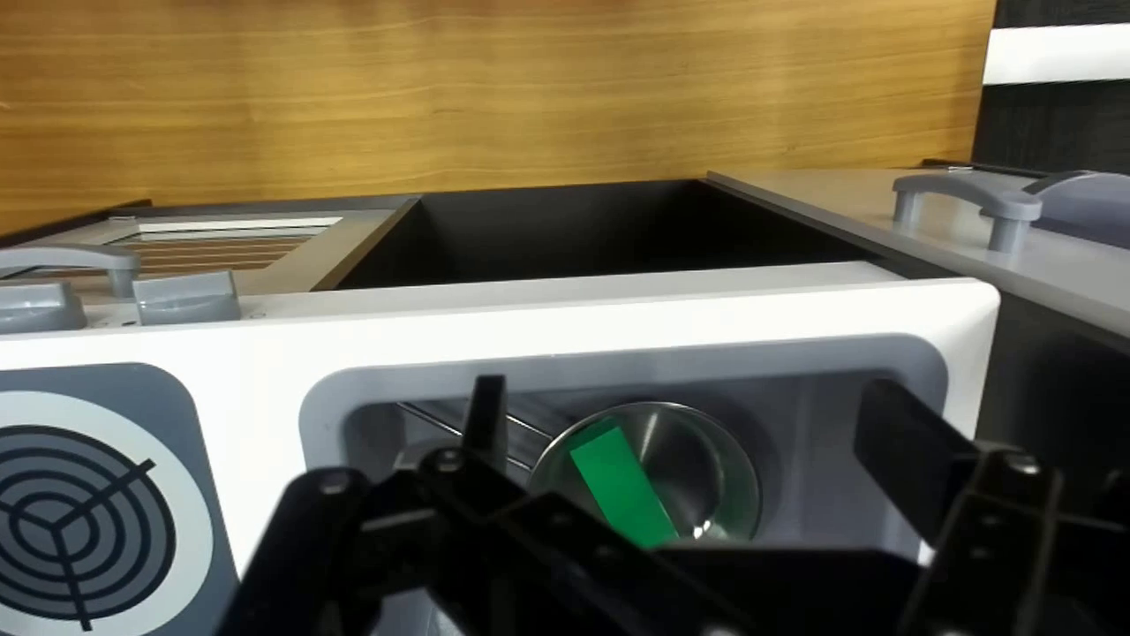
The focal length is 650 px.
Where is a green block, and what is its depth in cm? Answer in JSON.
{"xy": [618, 482], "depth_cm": 32.5}
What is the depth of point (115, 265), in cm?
33.5
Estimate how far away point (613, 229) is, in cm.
67.6
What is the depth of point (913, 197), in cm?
36.3
